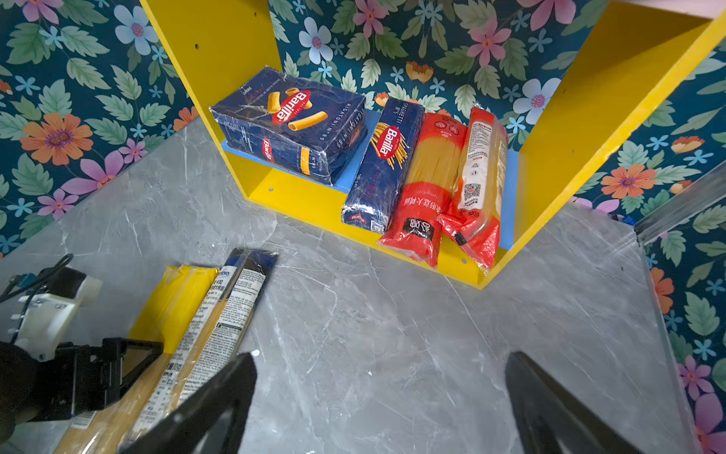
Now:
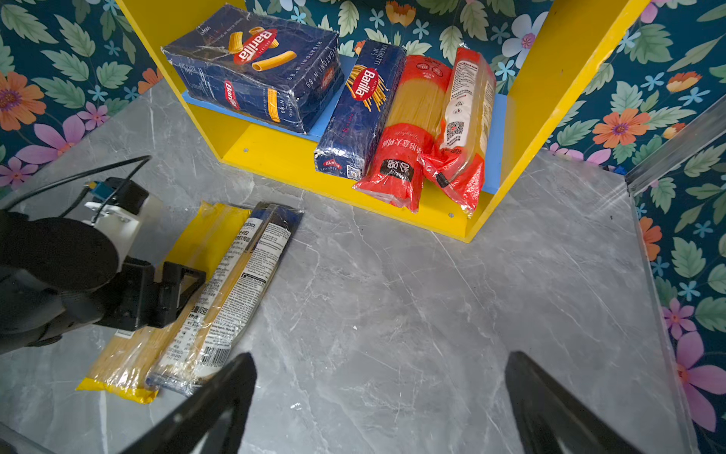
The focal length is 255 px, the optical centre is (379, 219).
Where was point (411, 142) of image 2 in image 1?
[431, 202]
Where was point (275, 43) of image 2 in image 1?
[308, 104]
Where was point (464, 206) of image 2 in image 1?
[480, 263]
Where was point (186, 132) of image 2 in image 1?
[216, 170]
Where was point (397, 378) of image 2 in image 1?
[412, 430]
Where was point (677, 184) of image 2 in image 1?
[686, 238]
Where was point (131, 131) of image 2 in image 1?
[166, 167]
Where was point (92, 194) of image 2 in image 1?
moved
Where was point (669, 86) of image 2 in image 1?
[674, 147]
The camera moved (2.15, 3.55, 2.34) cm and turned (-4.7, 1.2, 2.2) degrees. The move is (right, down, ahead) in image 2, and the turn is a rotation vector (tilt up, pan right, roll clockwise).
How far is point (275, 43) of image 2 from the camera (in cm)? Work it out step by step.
Match in image 1: (308, 104)
Lens distortion: small, but non-square pixels can throw off triangulation
Depth ≈ 35.3 cm
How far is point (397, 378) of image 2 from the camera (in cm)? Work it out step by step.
Match in image 1: (412, 430)
Lens distortion: small, but non-square pixels can throw off triangulation
Depth ≈ 34.5 cm
